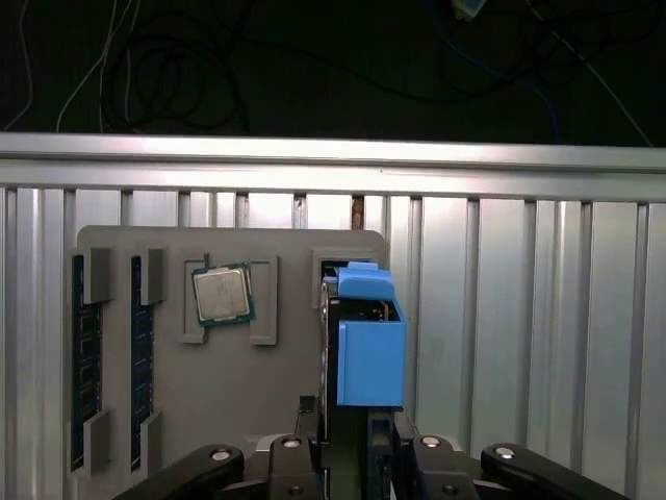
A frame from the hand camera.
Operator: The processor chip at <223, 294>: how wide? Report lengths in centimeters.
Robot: 3.5 centimeters
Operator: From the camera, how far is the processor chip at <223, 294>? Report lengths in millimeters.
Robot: 263 millimeters
